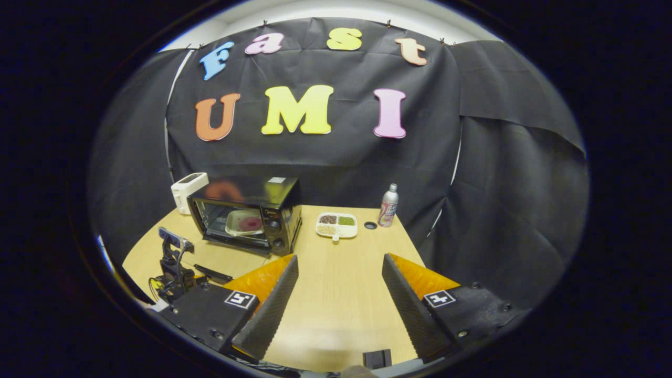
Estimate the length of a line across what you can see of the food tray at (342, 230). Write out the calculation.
Real size ≈ 15.6 cm
Edges: (315, 225), (357, 228)
Size in pixels = √((357 - 315)² + (228 - 225)²) = 42 px
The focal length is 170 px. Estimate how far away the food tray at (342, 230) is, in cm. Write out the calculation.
Distance = focal length × real size / size in pixels = 170 × 15.6 / 42 = 63.1 cm
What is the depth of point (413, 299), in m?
0.069
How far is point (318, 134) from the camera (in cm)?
73.9
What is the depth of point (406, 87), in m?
0.626
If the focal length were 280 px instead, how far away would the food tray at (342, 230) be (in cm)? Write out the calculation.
Distance = focal length × real size / size in pixels = 280 × 15.6 / 42 = 104.0 cm
